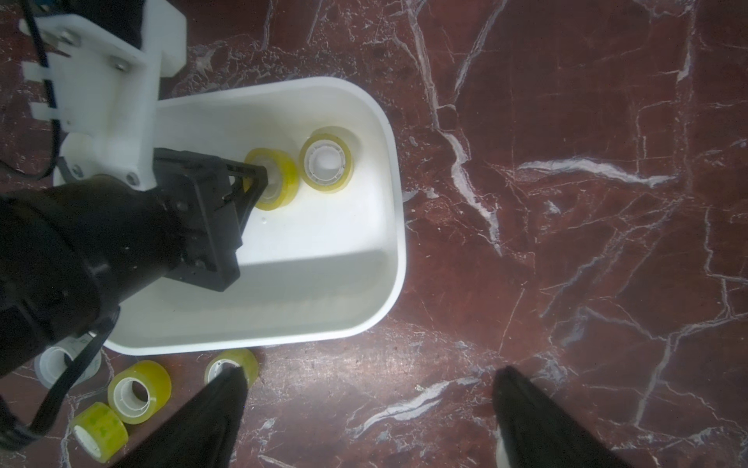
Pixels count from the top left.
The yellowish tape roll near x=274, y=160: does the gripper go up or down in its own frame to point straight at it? Shift up.
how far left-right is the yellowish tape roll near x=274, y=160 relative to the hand It's 81 millimeters to the left.
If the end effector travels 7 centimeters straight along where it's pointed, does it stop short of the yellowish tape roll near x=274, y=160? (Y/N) Y
